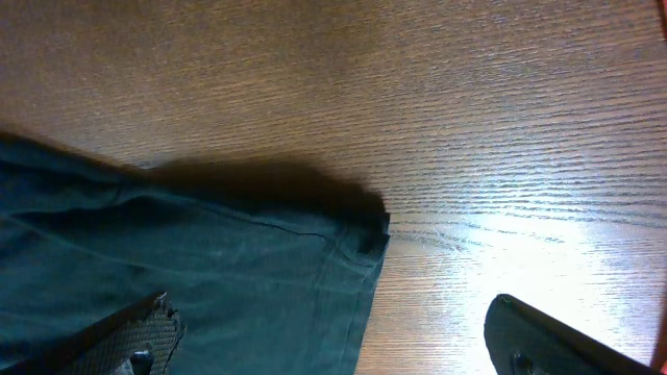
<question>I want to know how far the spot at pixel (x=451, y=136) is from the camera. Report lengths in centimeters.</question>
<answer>I'd estimate 16.0 centimeters.</answer>
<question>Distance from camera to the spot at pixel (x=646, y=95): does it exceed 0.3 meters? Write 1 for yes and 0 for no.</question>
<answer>0</answer>
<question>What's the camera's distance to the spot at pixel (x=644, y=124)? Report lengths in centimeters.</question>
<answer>I'd estimate 14.6 centimeters.</answer>
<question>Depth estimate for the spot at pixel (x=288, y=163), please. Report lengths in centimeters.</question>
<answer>17.7 centimeters or so.</answer>
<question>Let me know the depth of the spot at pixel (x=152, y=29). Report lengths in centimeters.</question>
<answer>It's 15.8 centimeters away.</answer>
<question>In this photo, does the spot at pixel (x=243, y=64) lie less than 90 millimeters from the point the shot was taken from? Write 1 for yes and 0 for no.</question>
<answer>0</answer>
